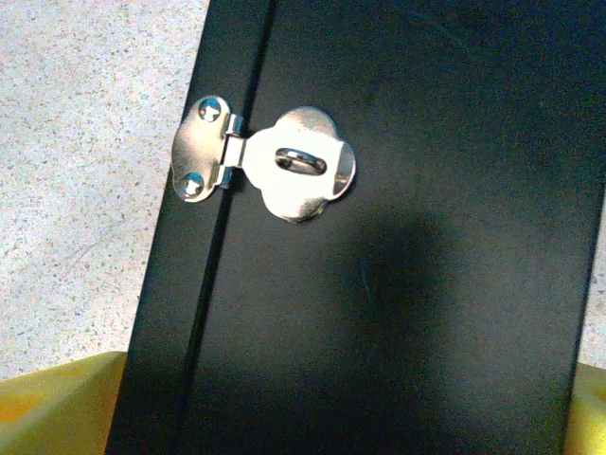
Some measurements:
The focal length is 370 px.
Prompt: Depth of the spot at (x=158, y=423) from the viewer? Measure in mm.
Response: 77 mm

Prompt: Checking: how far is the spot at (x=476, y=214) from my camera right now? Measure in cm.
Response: 7.2 cm

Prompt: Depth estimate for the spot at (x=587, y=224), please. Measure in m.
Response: 0.068 m

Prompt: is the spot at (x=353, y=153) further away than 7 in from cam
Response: No

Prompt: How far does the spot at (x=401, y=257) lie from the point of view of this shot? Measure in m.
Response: 0.074 m

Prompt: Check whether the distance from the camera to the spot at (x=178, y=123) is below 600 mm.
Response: Yes

